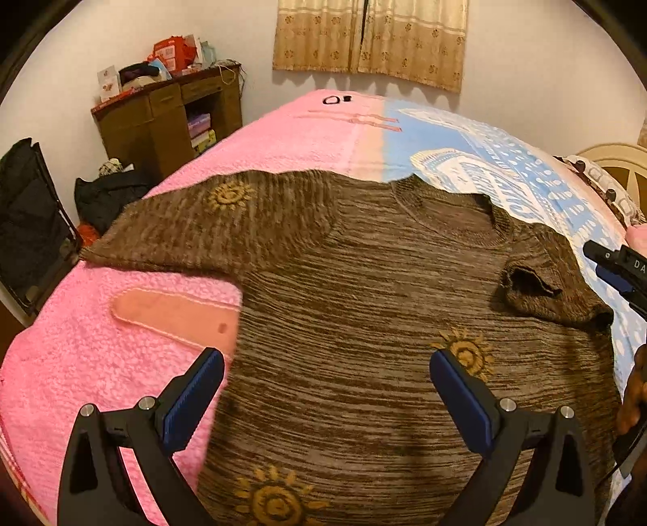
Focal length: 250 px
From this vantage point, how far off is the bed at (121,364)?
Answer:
4.7 in
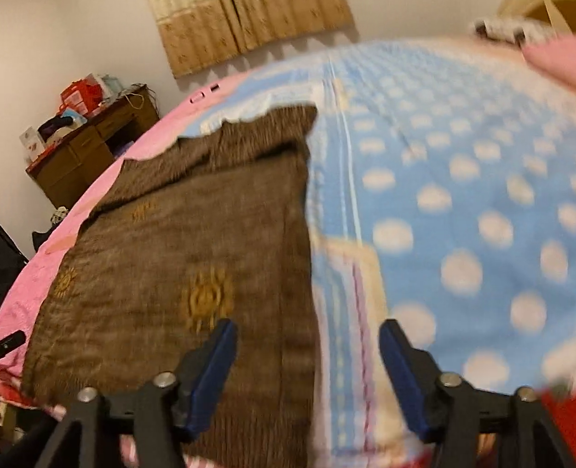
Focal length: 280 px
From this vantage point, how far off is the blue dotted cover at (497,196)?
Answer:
7.2 in
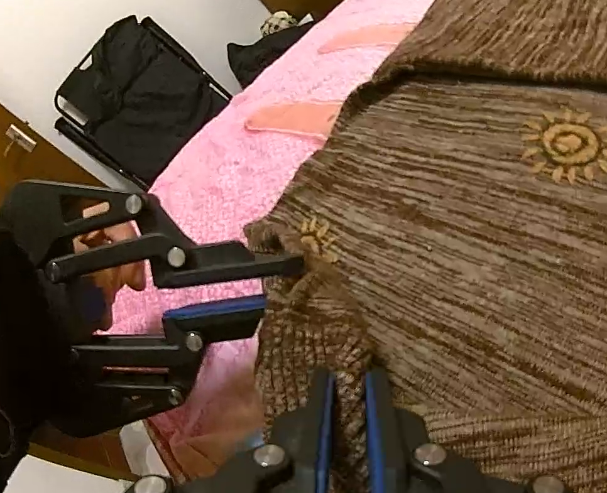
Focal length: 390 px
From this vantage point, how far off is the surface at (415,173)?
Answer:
7.4 in
